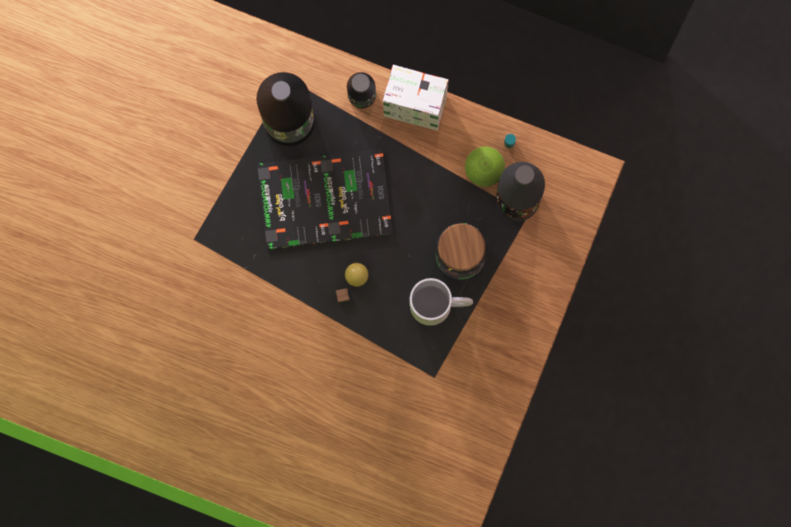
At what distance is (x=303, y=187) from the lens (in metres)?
4.890

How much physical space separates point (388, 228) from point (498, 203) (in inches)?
7.73

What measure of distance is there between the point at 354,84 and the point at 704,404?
111.5 centimetres

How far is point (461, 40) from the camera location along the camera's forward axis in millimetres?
5570

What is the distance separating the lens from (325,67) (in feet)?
16.160

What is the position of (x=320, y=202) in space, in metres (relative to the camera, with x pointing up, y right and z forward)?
(0.105, -0.129, 4.887)

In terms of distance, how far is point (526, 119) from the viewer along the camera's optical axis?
5.552 metres

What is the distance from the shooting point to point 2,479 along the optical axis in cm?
548.3

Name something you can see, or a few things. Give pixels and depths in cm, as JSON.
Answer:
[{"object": "jar", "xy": [461, 251], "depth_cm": 476.6}, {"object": "box", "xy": [415, 97], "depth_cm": 475.4}]

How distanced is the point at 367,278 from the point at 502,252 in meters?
0.237

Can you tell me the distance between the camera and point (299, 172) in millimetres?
4893

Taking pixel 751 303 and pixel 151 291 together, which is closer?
pixel 151 291

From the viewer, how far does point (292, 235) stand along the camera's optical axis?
488.1 cm

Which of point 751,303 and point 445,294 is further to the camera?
point 751,303

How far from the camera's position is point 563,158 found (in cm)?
490.6

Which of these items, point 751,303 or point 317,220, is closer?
point 317,220

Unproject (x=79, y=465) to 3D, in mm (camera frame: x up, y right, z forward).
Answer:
(-388, -607, 5485)

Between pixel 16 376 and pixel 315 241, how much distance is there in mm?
560
